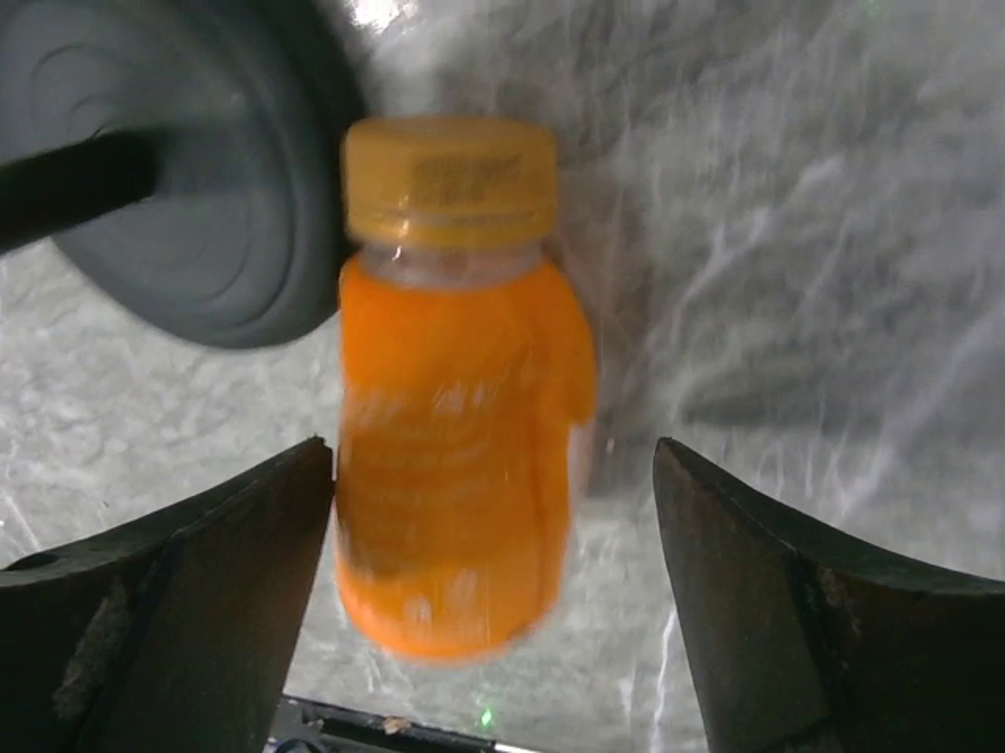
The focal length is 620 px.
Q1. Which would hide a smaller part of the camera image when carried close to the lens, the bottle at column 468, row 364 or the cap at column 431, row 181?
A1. the cap

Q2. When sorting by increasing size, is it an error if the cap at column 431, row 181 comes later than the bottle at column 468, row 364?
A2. yes

